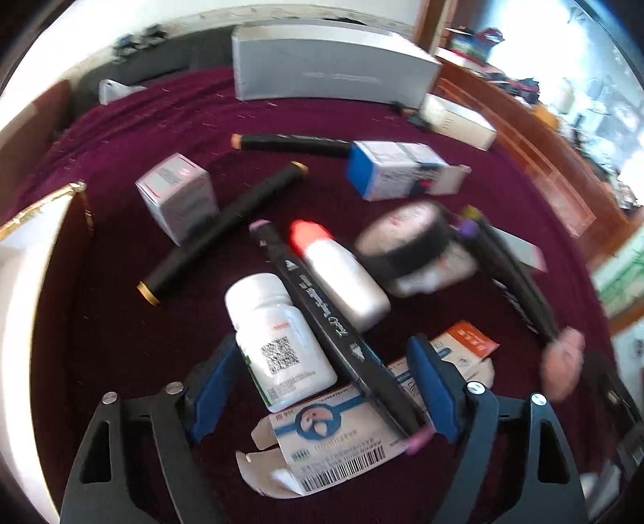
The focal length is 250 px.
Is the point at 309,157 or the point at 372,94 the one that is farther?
the point at 372,94

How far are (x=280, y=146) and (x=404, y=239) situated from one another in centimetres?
14.9

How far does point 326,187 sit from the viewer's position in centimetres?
18.3

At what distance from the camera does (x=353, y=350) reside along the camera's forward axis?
3.64 inches

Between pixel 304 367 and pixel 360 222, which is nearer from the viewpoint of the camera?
pixel 304 367

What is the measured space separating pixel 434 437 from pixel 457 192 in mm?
216

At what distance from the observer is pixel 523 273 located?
11.4 cm

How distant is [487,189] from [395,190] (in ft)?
0.492

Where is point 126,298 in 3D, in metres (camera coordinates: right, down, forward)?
(-0.119, 0.016, 0.115)

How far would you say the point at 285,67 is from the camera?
23.0 cm

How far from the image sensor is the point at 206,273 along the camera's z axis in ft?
0.435

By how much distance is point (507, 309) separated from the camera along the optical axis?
0.151m

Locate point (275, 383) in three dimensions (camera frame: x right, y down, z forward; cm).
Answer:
(-1.7, 4.0, 8.2)

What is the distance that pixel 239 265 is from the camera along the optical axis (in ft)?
0.454

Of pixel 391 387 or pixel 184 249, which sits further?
pixel 184 249

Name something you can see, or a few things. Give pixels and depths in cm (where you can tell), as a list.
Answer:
- red cap [309,234]: 12.8 cm
- blue-and-white medicine carton [346,434]: 8.4 cm
- white pill bottle [277,342]: 8.8 cm
- blue-ended box [399,170]: 16.5 cm
- black marker [334,326]: 9.7 cm
- gold-edged open box [27,258]

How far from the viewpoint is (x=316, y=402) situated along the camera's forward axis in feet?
0.299

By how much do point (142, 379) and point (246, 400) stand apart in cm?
5.9
